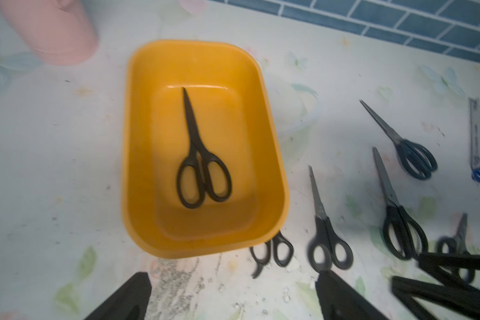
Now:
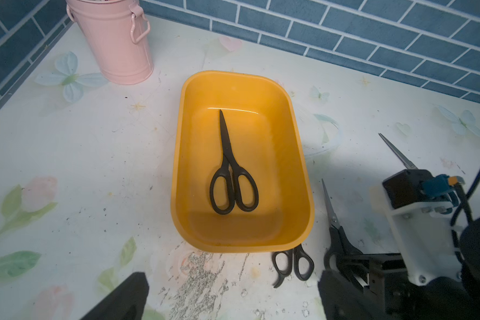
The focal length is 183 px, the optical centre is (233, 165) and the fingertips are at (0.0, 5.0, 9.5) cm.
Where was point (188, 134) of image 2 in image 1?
[146, 120]
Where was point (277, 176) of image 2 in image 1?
[251, 158]
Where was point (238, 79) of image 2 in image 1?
[199, 49]
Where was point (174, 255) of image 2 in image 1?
[141, 259]
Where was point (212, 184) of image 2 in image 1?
[179, 175]
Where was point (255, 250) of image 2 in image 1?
[229, 248]
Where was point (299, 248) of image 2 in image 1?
[278, 234]
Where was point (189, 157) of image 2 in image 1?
[149, 148]
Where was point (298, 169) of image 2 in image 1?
[271, 149]
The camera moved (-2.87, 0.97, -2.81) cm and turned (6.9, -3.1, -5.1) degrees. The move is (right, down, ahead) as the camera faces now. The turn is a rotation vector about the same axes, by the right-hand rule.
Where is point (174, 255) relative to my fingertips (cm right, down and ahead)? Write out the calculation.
Match in image 1: (141, 259)
Lens distortion: small
Without the rotation = (141, 259) rotated by (-6.9, 3.1, 5.1) degrees = (138, 277)
Parallax in x = 138 - 174 = -36 px
Pixels from centre = 138 - 233 = -95 px
Depth = (focal length * move right - pixels from centre * move ahead) / parallax = (183 * (-2.87) - (-95) * (-2.81)) / (-36) = (-525.21 - 266.95) / (-36) = -792.16 / (-36) = 22.0 cm
Right of the camera: about -7.2 cm
Down from the camera: about 10.0 cm
Offset = (right, down, depth) - fingertips = (-7.2, 10.0, 22.0) - (0.0, 5.0, 9.5) = (-7.2, 5.0, 12.5) cm
If I closed now, would that point be between the fingertips? no
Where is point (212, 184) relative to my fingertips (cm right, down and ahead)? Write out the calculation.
Match in image 1: (179, 175)
Lens distortion: small
Without the rotation = (179, 175) rotated by (-6.9, 3.1, 5.1) degrees = (187, 193)
Parallax in x = 187 - 212 = -25 px
Pixels from centre = 187 - 233 = -46 px
Depth = (focal length * move right - pixels from centre * move ahead) / parallax = (183 * (-2.87) - (-46) * (-2.81)) / (-25) = (-525.21 - 129.26) / (-25) = -654.47 / (-25) = 26.2 cm
Right of the camera: about -3.0 cm
Down from the camera: about 2.4 cm
Offset = (right, down, depth) - fingertips = (-3.0, 2.4, 26.2) - (0.0, 5.0, 9.5) = (-3.0, -2.6, 16.7) cm
If I closed now, would that point be between the fingertips? no
